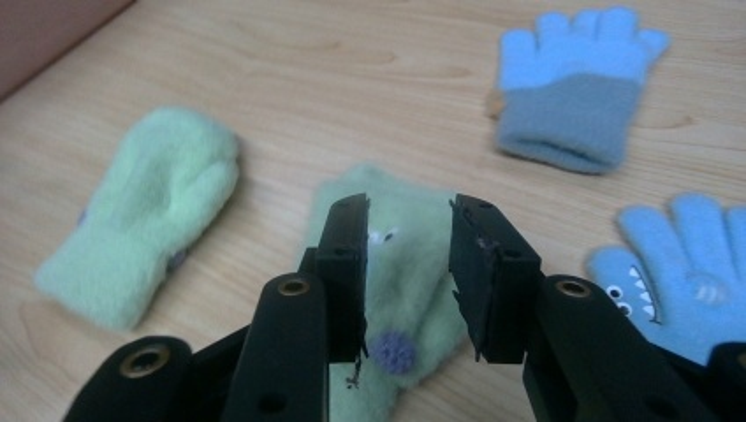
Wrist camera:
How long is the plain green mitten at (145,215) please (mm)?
Probably 106 millimetres.
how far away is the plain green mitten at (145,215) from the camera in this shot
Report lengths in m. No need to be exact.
The camera is 0.18 metres from the plain green mitten at (145,215).
